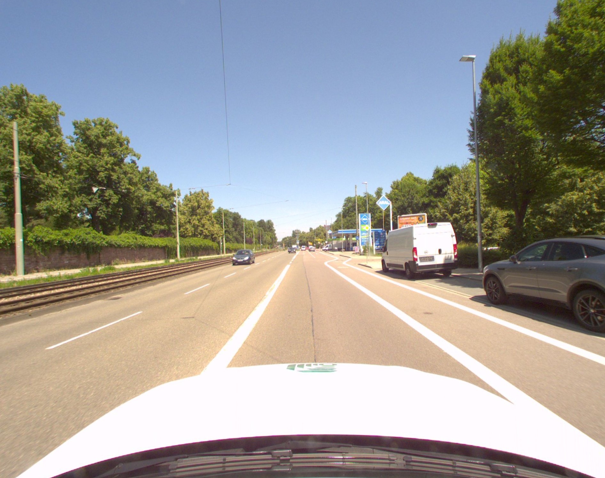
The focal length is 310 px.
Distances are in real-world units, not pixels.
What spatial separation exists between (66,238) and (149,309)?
73.8 feet

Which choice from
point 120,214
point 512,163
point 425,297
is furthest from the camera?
point 120,214

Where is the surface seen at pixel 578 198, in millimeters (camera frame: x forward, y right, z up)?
(23602, 21317, 3040)

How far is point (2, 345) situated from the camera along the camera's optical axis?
18.6 ft

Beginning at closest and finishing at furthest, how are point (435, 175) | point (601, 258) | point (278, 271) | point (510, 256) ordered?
point (601, 258)
point (510, 256)
point (278, 271)
point (435, 175)

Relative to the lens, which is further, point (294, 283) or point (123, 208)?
point (123, 208)

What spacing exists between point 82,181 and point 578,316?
48184mm

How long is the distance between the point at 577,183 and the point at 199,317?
3096 centimetres

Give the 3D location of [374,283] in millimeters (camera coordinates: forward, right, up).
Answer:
(12503, 2938, -1781)

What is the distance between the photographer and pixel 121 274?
73.9 feet

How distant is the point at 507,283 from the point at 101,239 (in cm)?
3262

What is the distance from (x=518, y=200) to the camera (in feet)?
46.4

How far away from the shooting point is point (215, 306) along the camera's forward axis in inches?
327

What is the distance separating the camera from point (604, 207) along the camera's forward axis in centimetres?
2291

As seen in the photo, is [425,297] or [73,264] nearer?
[425,297]

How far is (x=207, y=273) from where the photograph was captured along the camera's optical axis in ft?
66.8

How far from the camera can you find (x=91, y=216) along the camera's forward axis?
4302cm

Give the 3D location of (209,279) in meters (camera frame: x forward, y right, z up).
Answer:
(16.14, -4.80, -2.09)

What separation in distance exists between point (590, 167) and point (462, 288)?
17.7ft

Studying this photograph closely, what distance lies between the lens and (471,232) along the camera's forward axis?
26898 millimetres

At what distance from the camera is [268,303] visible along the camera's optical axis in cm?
818

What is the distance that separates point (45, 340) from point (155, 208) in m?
46.0

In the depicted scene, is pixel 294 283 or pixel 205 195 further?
pixel 205 195
